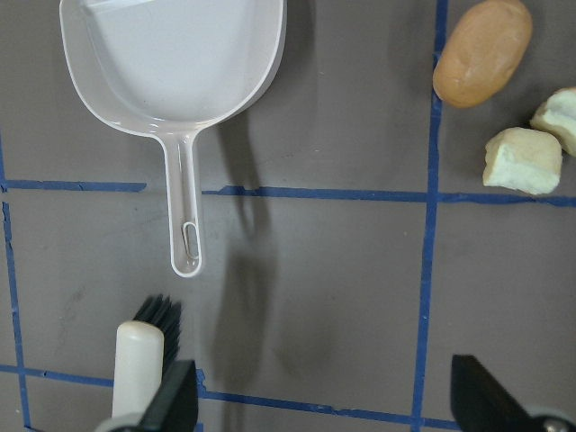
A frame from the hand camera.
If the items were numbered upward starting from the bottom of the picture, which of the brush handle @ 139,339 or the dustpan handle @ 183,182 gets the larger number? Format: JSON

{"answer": "the dustpan handle"}

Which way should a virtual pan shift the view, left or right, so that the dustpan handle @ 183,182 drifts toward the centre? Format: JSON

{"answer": "left"}

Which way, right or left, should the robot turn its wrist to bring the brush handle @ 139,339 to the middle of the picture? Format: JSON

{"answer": "left"}

